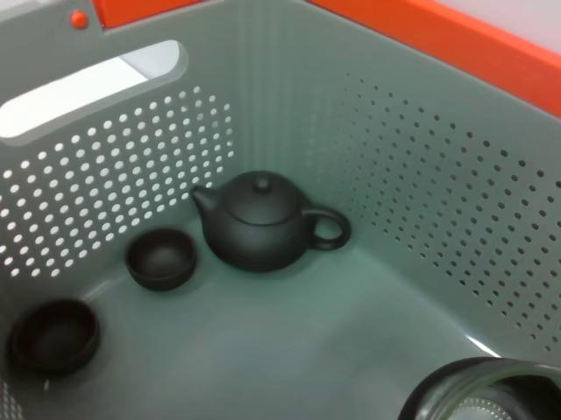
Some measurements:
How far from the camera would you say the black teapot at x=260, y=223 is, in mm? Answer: 360mm
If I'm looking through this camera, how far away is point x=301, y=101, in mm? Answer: 360mm
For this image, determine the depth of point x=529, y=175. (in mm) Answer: 271mm
